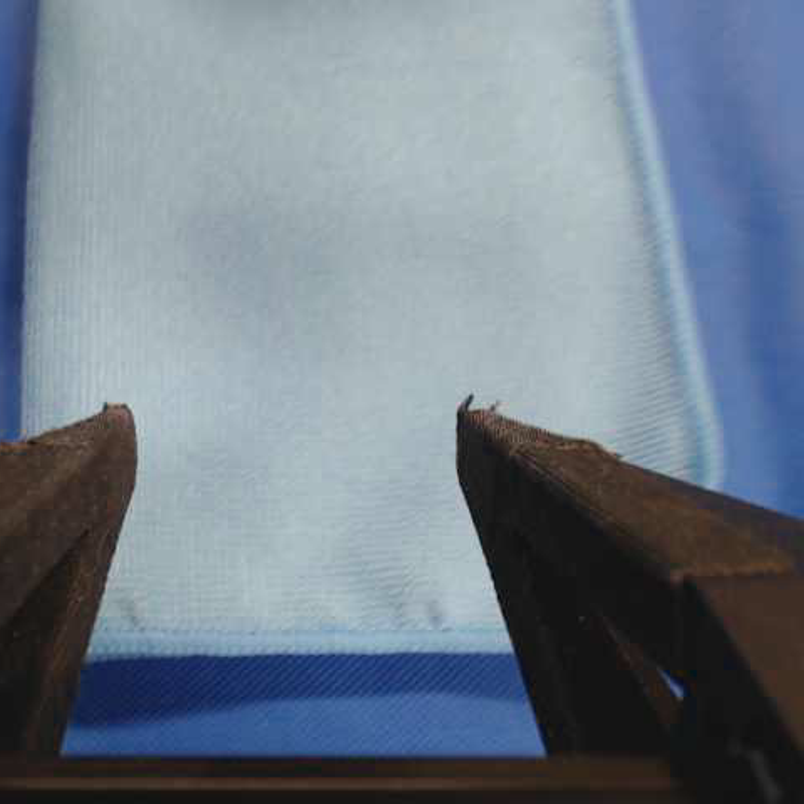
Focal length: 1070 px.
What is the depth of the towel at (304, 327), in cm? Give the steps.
True span ≈ 14.7 cm
Edges: (25, 327), (670, 327)
Apparent span = 670 − 25 = 645 px
Depth = focal length × true span / apparent span = 1070 × 14.7 / 645 = 24.4 cm
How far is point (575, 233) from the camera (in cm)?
24.4
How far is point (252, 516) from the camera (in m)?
0.226
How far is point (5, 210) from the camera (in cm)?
26.3
